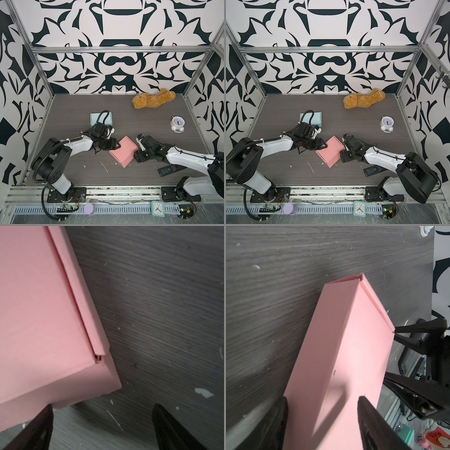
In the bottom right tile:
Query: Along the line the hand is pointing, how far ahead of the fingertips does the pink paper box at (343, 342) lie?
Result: ~1.8 cm
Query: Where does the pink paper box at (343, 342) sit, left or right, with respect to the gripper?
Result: right
